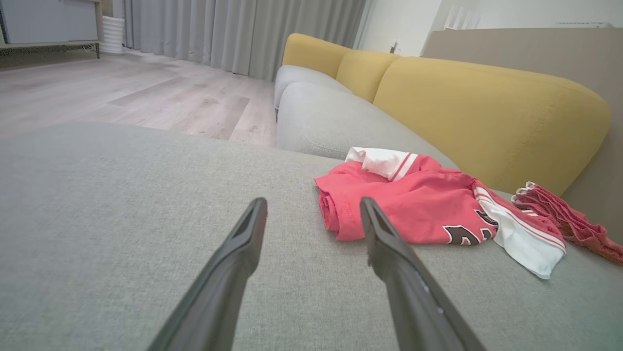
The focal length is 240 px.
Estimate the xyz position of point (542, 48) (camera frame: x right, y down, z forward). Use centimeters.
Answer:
(90.4, -53.7, 87.2)

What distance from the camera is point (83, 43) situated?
191.9cm

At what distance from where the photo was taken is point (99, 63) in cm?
201.1

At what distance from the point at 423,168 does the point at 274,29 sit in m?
3.534

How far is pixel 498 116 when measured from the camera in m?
0.719

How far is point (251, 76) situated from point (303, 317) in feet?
12.216

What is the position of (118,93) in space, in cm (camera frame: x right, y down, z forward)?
(-126.7, -61.1, 151.0)

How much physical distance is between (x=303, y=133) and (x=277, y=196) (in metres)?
0.436

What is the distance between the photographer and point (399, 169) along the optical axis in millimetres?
356

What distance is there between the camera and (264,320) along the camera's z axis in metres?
0.158

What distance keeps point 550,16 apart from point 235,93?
88.02 inches

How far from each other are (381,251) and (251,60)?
12.369ft

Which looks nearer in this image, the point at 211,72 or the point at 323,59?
the point at 323,59

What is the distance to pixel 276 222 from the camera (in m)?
0.237

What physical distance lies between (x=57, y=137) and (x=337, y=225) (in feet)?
1.223

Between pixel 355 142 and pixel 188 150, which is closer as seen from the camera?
pixel 188 150

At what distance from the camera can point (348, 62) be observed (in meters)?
2.281

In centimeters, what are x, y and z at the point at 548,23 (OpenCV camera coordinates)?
(113.4, -78.2, 105.3)

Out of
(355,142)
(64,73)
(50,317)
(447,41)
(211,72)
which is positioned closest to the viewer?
(50,317)

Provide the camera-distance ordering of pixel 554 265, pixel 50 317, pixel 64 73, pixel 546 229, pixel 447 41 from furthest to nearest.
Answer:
pixel 64 73 → pixel 447 41 → pixel 546 229 → pixel 554 265 → pixel 50 317

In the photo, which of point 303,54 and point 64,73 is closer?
point 64,73

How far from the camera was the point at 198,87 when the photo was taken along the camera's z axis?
211.0 centimetres

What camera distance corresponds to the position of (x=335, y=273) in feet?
0.665
